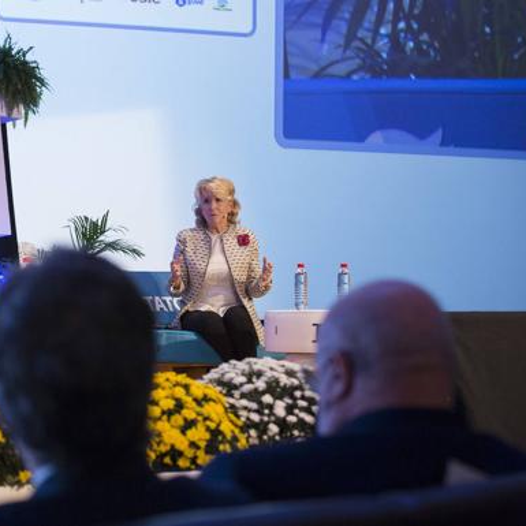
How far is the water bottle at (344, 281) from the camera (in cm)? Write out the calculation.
Edge pixels: (343, 262), (343, 296)
True size ≈ 18.8 cm
Apparent size = 296 - 262 = 34 px
Focal length ≈ 1210 px
Distance = focal length * true size / apparent size = 1210 * 18.8 / 34 = 669.1 cm
